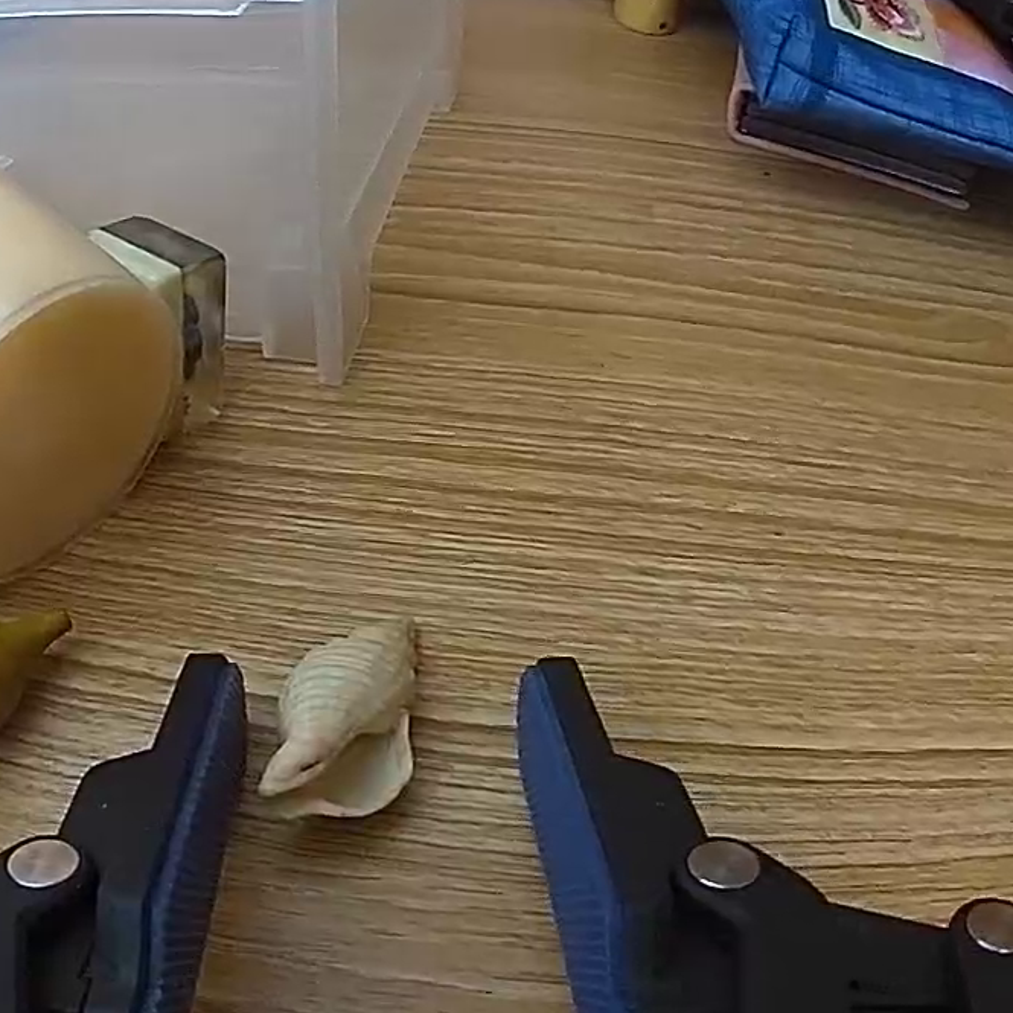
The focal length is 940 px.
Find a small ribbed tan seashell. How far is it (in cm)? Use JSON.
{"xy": [341, 760], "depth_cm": 11.8}
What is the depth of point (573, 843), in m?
0.09
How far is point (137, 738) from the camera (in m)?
0.13
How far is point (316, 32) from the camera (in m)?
0.13
